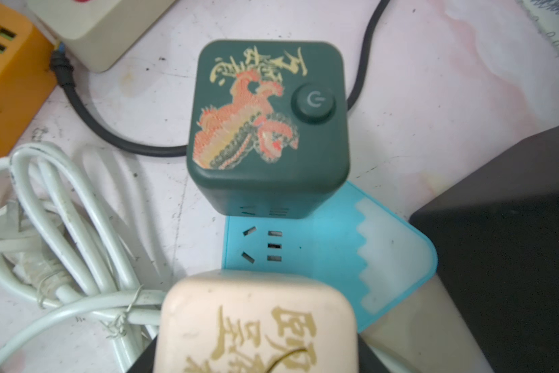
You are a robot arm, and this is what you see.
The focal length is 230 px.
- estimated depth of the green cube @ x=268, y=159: 7.6 centimetres
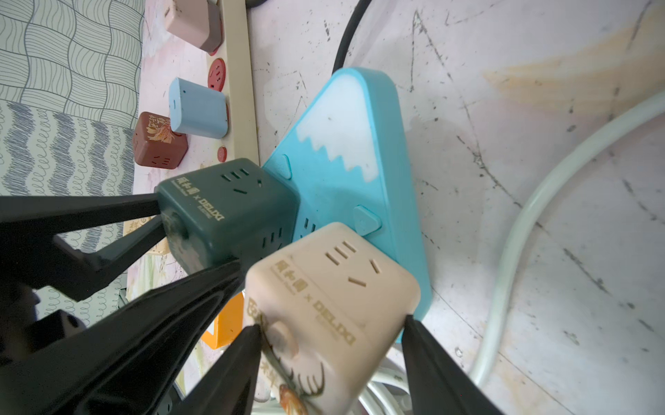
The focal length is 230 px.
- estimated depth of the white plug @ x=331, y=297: 8.5 centimetres
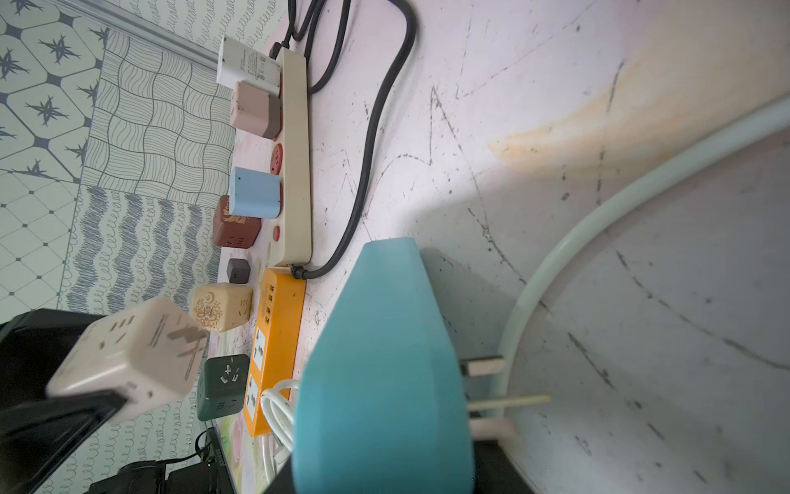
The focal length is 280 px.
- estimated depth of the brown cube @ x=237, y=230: 42.7 centimetres
